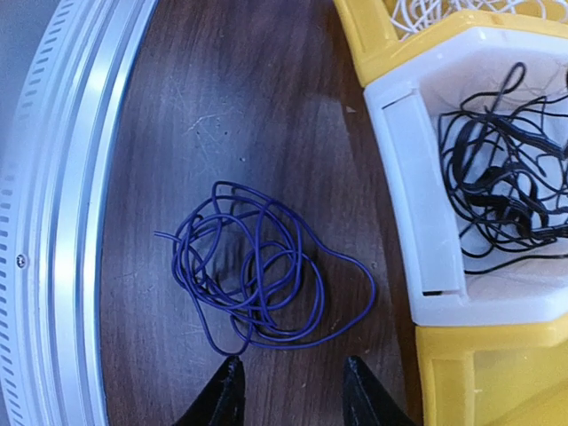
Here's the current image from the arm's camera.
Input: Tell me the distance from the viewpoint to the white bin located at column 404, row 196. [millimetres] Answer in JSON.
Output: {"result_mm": 128}
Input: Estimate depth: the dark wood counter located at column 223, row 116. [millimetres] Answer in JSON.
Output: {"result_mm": 171}
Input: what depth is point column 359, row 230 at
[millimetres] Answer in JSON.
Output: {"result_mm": 161}
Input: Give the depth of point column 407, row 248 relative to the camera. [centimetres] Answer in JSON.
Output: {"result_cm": 13}
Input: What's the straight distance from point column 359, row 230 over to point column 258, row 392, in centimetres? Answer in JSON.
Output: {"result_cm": 11}
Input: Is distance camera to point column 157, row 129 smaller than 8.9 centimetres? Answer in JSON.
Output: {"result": false}
